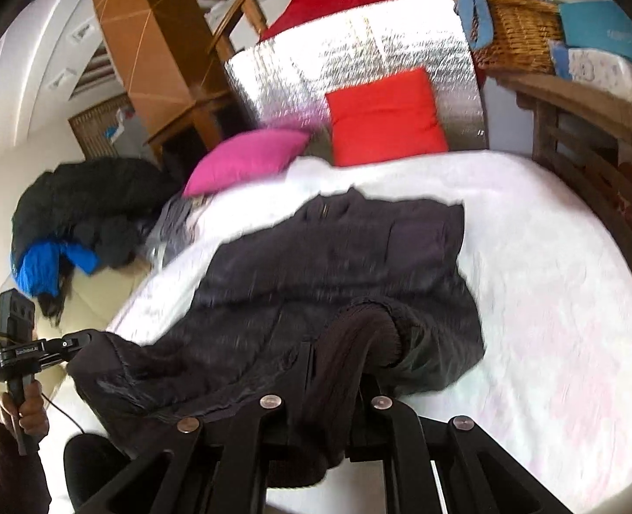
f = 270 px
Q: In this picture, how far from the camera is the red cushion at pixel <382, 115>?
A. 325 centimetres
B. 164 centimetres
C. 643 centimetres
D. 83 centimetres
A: D.
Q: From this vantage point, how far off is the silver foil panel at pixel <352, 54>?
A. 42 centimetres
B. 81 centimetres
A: B.
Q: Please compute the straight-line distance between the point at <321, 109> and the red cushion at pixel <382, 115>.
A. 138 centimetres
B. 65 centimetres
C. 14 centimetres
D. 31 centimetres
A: D.
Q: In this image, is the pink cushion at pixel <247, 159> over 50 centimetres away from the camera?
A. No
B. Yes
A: B.
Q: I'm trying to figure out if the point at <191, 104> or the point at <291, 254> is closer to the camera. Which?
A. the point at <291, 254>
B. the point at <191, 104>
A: A.
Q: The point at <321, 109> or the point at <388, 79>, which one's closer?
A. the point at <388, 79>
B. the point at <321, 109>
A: A.
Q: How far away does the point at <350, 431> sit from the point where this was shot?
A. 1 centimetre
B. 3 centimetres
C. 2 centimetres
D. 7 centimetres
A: D.
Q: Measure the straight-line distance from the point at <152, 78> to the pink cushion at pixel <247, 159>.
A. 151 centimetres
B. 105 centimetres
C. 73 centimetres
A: C.
